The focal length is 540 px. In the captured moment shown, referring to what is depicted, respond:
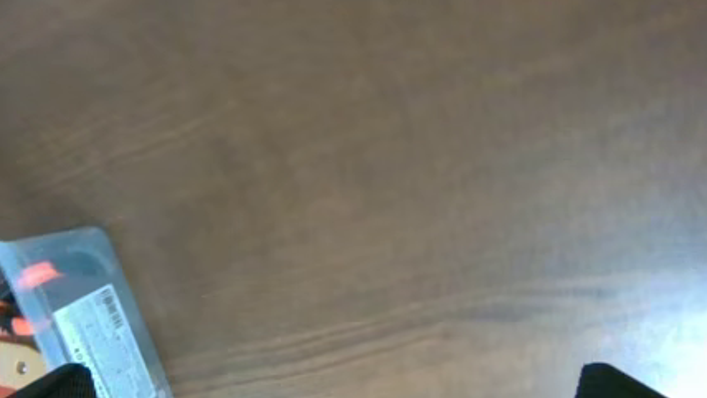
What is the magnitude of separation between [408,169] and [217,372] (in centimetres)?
19.2

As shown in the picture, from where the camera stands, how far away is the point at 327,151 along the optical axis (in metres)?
0.33

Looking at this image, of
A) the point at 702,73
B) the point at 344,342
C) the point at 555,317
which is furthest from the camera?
the point at 344,342

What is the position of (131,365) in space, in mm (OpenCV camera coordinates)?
(-143, 107, 338)

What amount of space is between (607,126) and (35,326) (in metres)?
0.32

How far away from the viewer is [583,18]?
0.29 metres

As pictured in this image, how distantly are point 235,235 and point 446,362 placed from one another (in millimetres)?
157

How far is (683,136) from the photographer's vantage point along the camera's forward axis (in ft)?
0.97

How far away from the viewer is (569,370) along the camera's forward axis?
12.80 inches

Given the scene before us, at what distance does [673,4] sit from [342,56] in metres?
0.18

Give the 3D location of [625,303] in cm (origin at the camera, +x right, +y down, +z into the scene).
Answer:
(15.5, 6.0, 31.4)

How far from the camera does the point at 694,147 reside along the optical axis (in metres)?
0.30

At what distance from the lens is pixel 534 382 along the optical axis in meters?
0.33

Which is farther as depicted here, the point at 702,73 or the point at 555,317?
the point at 555,317

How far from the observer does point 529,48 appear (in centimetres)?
30.2

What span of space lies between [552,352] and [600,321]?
3.3cm

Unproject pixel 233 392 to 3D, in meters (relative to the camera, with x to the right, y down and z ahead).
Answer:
(-0.083, 0.133, 0.366)

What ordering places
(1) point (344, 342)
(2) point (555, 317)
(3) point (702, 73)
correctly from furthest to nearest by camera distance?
(1) point (344, 342)
(2) point (555, 317)
(3) point (702, 73)

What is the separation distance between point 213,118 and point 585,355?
0.882ft

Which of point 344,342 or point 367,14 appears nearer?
point 367,14

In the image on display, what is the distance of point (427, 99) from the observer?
0.32m

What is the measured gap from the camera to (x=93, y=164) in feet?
1.18
